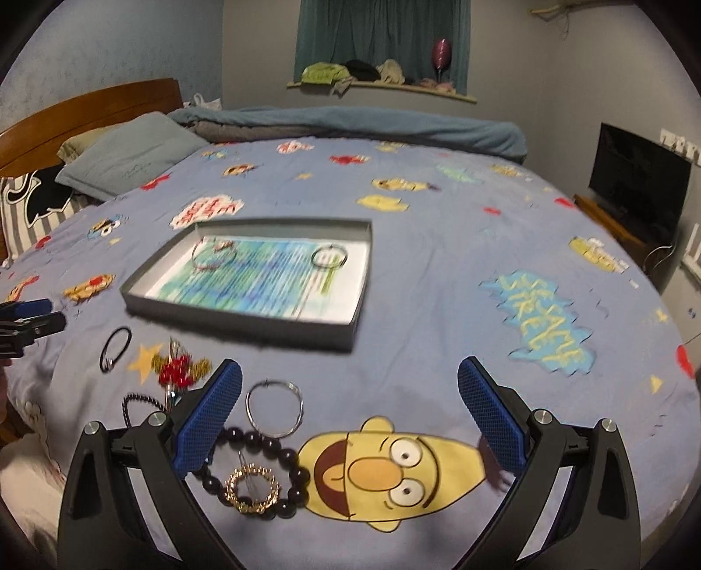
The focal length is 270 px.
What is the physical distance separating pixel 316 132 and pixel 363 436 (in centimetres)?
123.5

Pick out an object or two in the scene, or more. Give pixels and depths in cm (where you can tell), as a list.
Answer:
- blue cartoon bedspread (438,307): 27.0 cm
- clear ring bracelet (330,258)
- pinkish bracelet (213,254)

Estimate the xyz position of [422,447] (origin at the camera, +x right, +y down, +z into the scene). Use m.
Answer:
(0.054, 0.115, 0.165)

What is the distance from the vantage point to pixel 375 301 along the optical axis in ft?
0.917

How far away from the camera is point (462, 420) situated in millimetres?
174

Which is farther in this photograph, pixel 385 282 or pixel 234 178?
pixel 234 178

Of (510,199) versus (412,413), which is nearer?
(412,413)

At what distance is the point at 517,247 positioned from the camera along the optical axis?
0.373 m

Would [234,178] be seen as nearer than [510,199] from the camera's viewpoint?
No

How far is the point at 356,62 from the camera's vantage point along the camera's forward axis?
1.827 metres

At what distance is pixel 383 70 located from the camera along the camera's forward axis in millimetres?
1849

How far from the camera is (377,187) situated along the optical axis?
56.8 cm

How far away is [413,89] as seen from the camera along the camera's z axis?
1.759 meters

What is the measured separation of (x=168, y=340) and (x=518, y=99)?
272.2cm

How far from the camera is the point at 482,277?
310 mm

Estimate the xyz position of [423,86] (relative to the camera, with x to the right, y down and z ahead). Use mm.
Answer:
(711, -1856, 1911)

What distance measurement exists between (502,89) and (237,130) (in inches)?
84.26

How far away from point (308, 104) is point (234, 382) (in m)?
2.468
